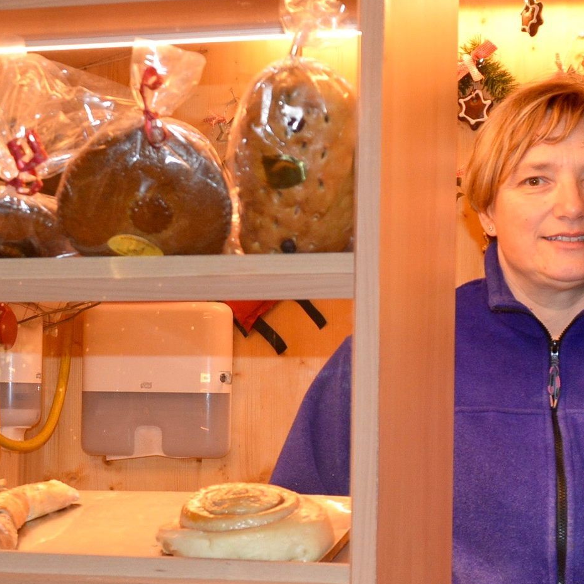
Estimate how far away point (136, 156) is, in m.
1.530
